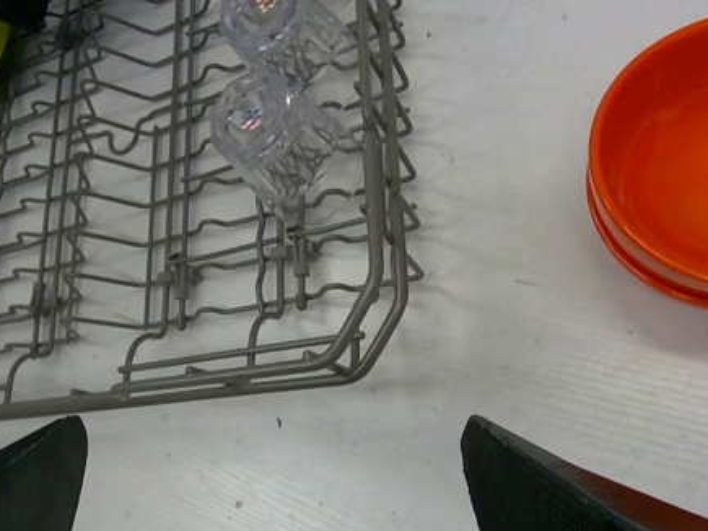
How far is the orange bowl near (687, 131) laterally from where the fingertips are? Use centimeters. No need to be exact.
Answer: Something like 17 cm to the right.
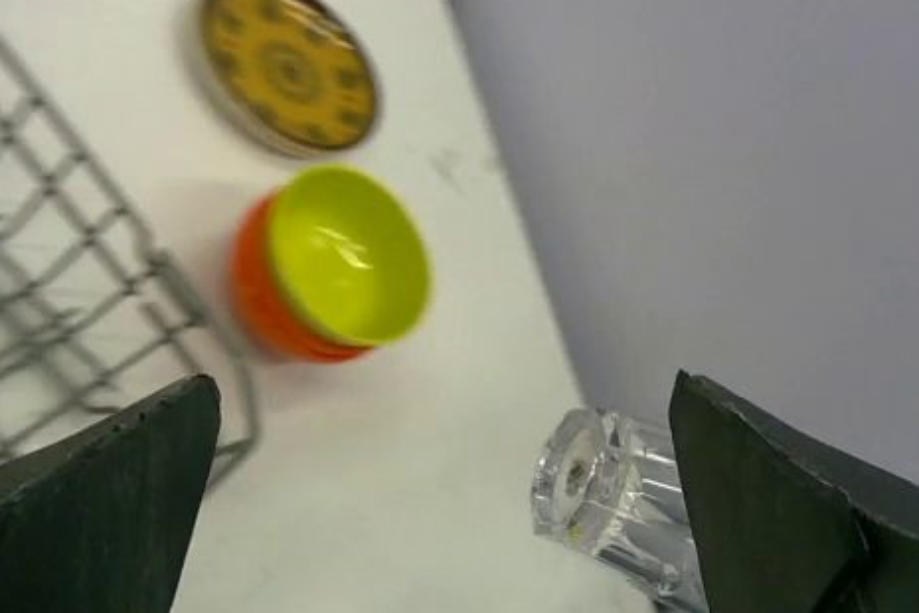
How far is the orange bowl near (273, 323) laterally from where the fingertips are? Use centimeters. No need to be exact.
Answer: Something like 11 cm to the left.
